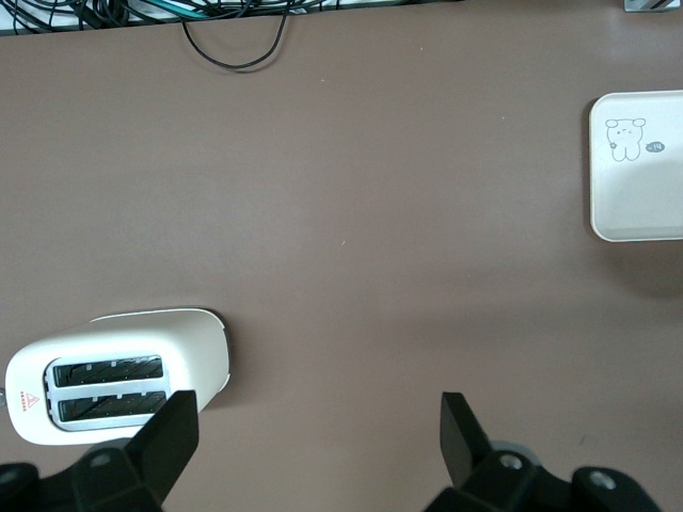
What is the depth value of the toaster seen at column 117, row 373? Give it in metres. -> 0.514 m.
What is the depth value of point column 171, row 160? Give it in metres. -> 0.622 m.
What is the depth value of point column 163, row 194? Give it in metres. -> 0.624 m.
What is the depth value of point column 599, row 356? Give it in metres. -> 0.631 m.
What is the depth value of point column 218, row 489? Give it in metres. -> 0.641 m.
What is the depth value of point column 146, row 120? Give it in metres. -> 0.620 m.
